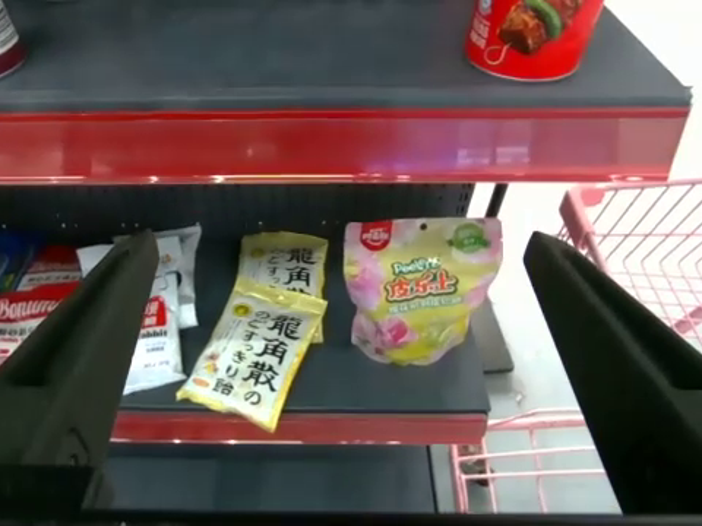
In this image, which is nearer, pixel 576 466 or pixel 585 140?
pixel 585 140

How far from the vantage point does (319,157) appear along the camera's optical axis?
27.1cm

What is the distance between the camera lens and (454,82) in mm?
275

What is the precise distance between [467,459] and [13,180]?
90.6 cm

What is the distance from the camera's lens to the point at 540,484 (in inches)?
39.33

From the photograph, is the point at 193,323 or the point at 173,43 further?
the point at 193,323

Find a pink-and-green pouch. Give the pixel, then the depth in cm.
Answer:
(423,285), 54.7 cm

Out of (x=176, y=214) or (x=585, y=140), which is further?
(x=176, y=214)

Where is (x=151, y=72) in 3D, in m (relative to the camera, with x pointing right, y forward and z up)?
(-0.120, 0.278, 0.115)

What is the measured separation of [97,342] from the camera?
0.083 metres

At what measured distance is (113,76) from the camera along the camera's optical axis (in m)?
0.275

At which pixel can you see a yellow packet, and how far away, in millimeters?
[253,344], 606 millimeters

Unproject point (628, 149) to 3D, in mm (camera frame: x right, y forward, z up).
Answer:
(152, 284, 63)

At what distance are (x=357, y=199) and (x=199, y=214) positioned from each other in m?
0.239

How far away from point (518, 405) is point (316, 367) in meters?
0.733

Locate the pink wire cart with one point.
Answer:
(683,292)

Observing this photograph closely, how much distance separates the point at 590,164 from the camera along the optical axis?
28.6 centimetres

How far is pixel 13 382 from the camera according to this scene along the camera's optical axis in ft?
0.234

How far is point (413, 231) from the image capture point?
534 mm

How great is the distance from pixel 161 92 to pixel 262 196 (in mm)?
437
